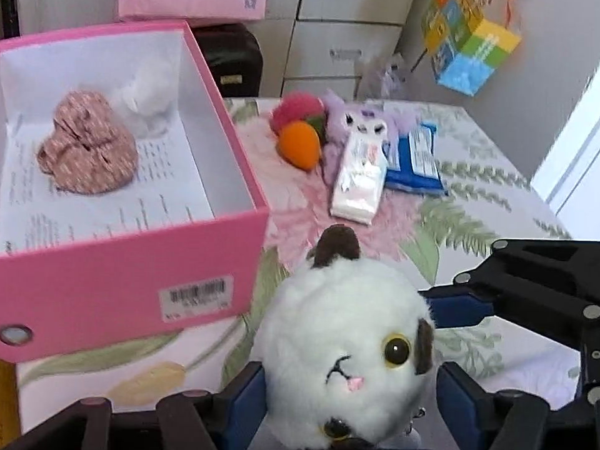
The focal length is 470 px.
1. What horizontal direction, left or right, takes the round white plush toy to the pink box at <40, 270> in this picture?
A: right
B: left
B
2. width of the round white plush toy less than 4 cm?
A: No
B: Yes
A
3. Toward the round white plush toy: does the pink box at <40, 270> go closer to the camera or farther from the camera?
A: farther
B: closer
B
